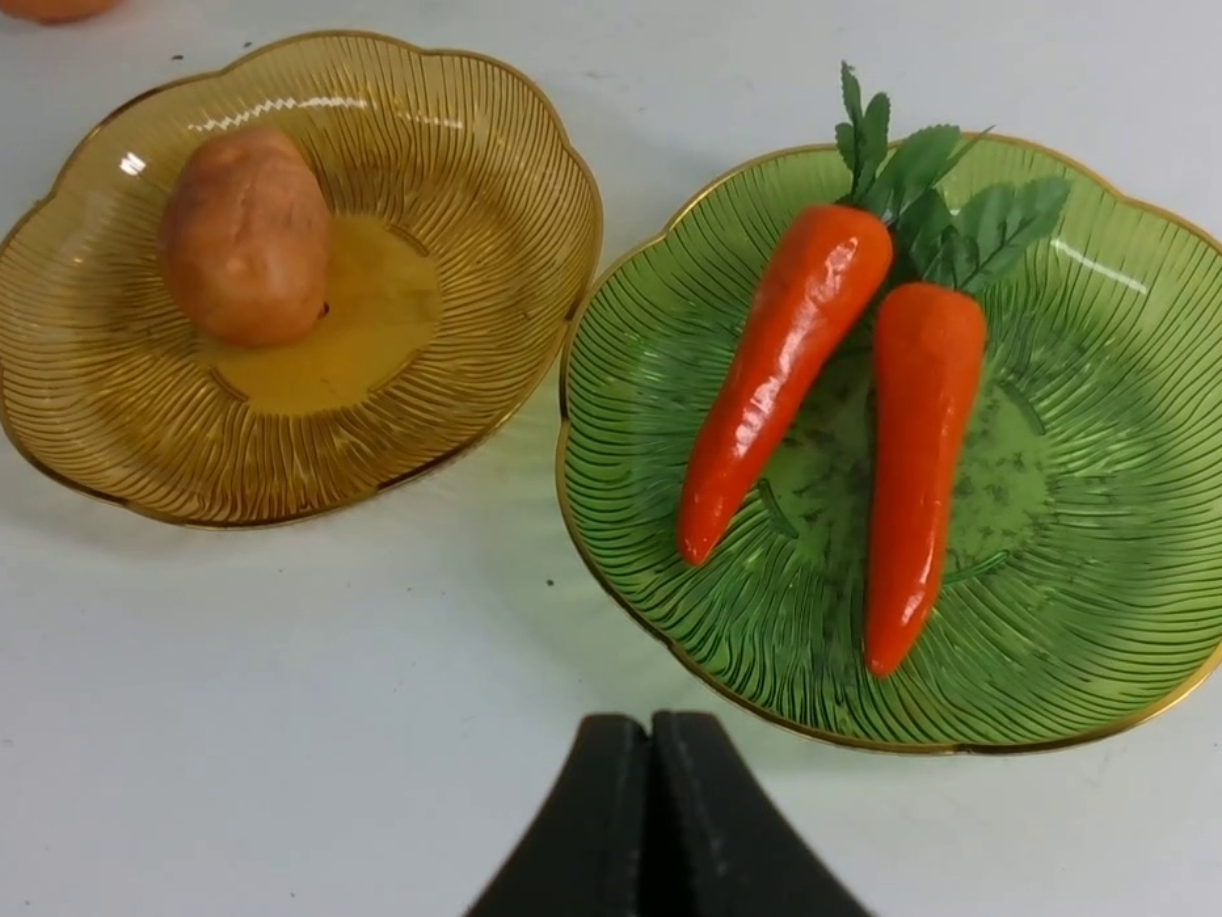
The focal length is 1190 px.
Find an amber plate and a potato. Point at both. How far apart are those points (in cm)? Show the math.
Amber plate: at (219, 437), depth ~ 48.2 cm
Potato: at (243, 234), depth ~ 46.6 cm
Gap in the image plane ~ 8.0 cm
Depth gap = 48.2 - 46.6 = 1.6 cm
Distance = sqrt(gap in the image plane**2 + depth gap**2) = sqrt(8.0**2 + 1.6**2) = 8.2 cm
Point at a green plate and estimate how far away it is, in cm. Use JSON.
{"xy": [1134, 503], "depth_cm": 43.1}
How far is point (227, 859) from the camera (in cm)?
40.2
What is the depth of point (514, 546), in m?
0.453
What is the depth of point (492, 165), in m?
0.526
